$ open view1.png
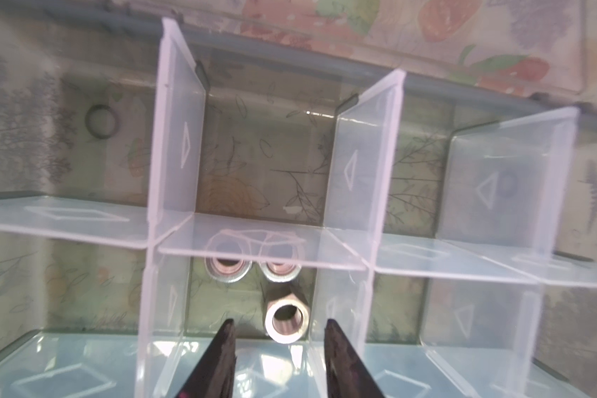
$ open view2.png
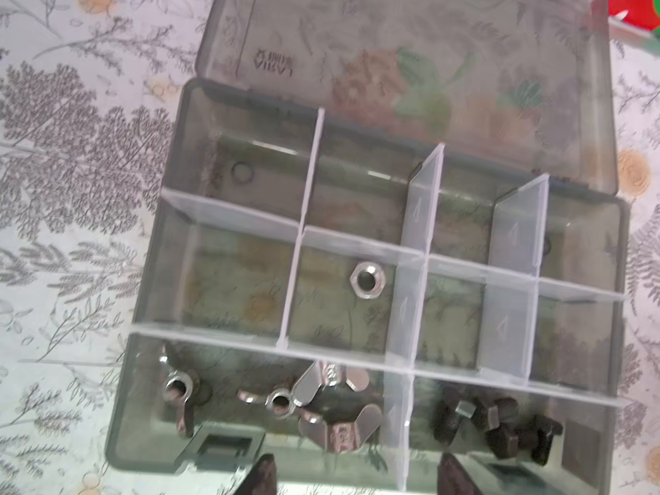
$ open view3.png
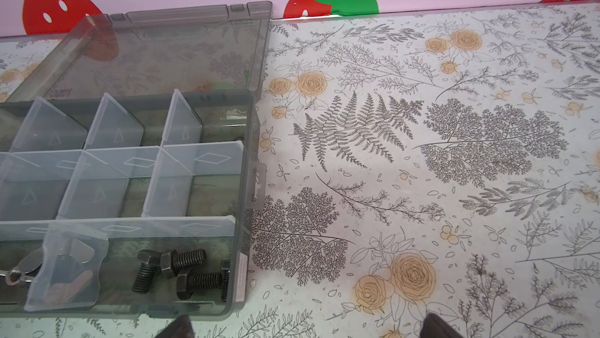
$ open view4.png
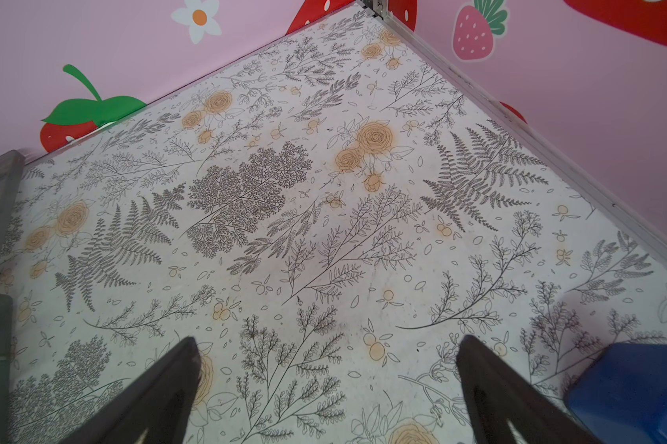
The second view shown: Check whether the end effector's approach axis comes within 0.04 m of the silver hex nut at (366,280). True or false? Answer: True
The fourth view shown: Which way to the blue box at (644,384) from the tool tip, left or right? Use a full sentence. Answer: Horizontally, the blue box at (644,384) is offset from the gripper to the right.
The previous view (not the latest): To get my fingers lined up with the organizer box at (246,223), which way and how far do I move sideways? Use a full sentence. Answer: Measured left/right from the fingertips, the organizer box at (246,223) sits 0.050 m left.
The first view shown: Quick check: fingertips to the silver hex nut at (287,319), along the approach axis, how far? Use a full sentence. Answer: Moving straight along its axis, the tool tip reaches the level of the silver hex nut at (287,319) after 0.030 m.
